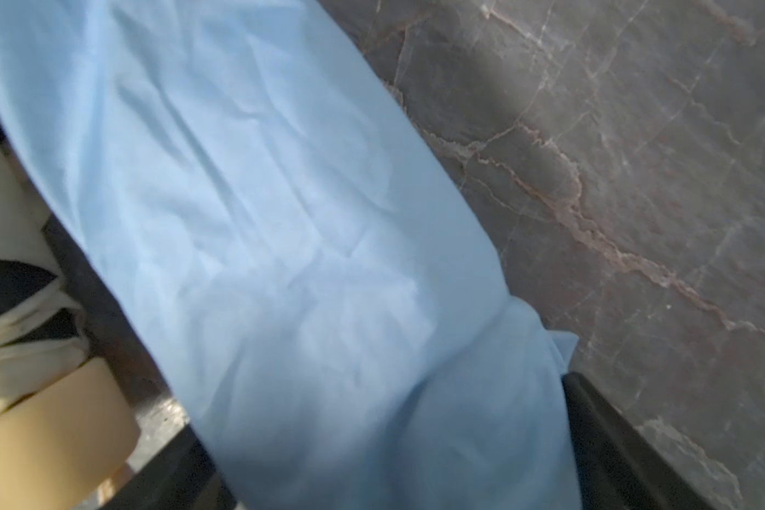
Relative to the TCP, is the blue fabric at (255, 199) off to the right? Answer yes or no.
no
